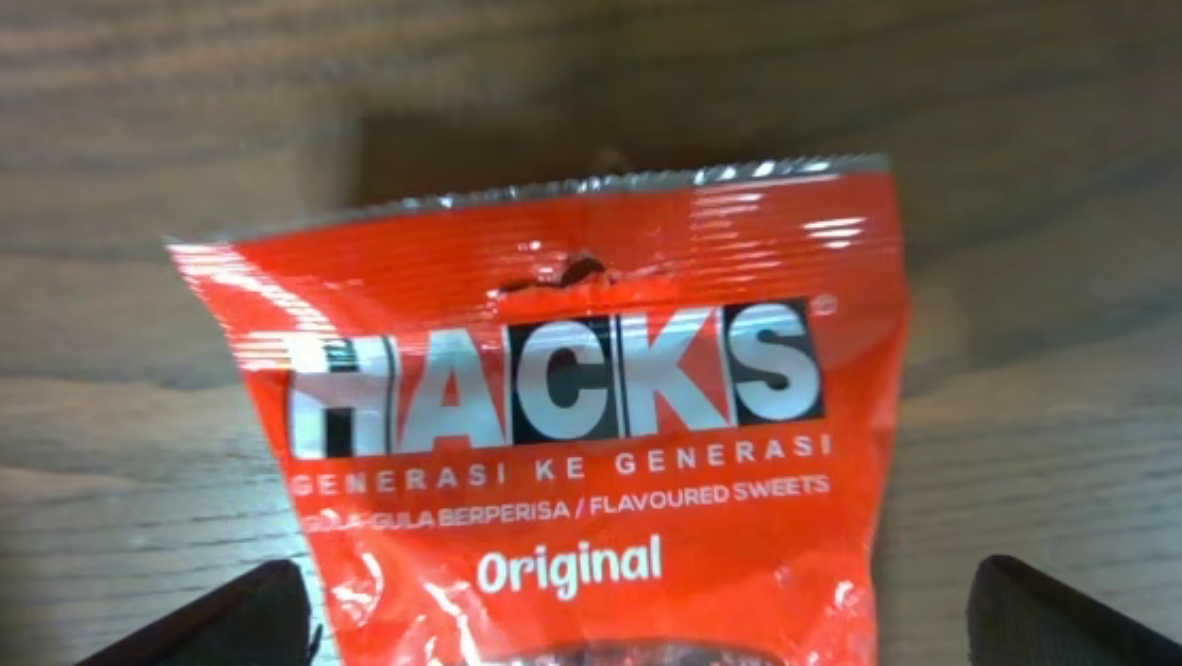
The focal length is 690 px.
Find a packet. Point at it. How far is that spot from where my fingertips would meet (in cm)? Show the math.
Where the fingertips would meet: at (627, 614), depth ≈ 9.5 cm
Packet: at (572, 367), depth ≈ 11.4 cm
Ahead = object depth - fingertip depth = 11.4 - 9.5 = 1.9 cm
Right of the fingertips ≈ -0.9 cm
Down from the fingertips ≈ -3.4 cm
Distance = sqrt(ahead^2 + right^2 + down^2) = sqrt(1.9^2 + (-0.9)^2 + (-3.4)^2) = 4.0 cm
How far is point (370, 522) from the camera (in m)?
0.112
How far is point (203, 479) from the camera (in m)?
0.144
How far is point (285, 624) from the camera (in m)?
0.091
